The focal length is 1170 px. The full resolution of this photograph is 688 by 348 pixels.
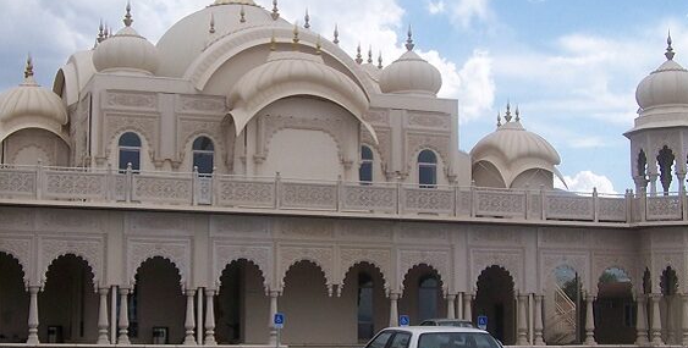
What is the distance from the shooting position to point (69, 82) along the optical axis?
36356mm

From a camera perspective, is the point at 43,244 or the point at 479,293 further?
the point at 479,293

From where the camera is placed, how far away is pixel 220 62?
33.8 m

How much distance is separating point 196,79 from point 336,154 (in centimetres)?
482

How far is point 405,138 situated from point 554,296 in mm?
7070

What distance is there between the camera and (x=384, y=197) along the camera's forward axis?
30106 millimetres

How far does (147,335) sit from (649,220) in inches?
546

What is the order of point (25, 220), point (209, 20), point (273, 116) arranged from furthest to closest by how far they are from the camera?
1. point (209, 20)
2. point (273, 116)
3. point (25, 220)

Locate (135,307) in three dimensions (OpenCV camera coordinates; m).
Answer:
(-5.65, 3.61, 31.44)

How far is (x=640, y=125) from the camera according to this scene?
110 feet

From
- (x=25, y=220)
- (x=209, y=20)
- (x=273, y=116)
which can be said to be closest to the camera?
(x=25, y=220)

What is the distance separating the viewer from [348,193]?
29789 millimetres

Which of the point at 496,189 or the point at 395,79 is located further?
the point at 395,79

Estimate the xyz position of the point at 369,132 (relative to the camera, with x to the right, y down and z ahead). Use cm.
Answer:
(73, -118, 3344)

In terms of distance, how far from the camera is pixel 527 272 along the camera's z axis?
3154cm

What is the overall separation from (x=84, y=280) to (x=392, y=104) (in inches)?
427

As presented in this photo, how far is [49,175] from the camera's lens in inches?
1075

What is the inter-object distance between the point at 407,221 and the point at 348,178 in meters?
2.70

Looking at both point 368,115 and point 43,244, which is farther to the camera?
point 368,115

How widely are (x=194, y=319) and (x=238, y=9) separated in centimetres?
1283

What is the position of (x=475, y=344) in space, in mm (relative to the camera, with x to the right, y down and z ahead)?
(1680, 2183, 15061)

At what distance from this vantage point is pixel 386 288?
98.4 ft

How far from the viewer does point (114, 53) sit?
33.2 meters
